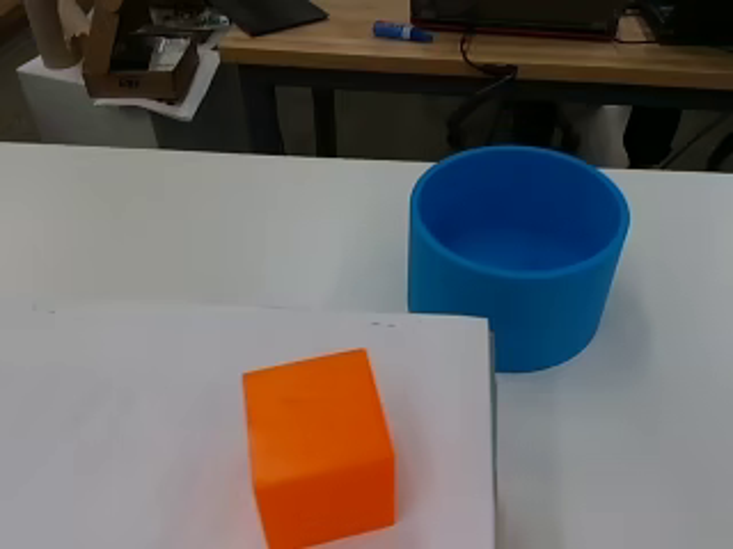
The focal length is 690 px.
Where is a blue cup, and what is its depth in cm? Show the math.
Pixel: (523, 245)
Endpoints: (518, 147), (518, 371)
Size in pixels = 371 − 147 = 224 px
Actual size ≈ 19.1 cm
Distance from the camera = focal length × actual size / size in pixels = 690 × 19.1 / 224 = 58.8 cm
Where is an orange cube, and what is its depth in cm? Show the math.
Pixel: (321, 447)
Endpoints: (251, 465), (389, 433)
Size in pixels = √((389 − 251)² + (465 − 433)²) = 142 px
Actual size ≈ 5.0 cm
Distance from the camera = focal length × actual size / size in pixels = 690 × 5.0 / 142 = 24.3 cm
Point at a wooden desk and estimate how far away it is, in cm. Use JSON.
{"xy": [344, 49], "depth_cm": 122.0}
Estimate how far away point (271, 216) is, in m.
0.696
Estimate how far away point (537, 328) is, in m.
0.511
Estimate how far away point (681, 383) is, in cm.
53.5
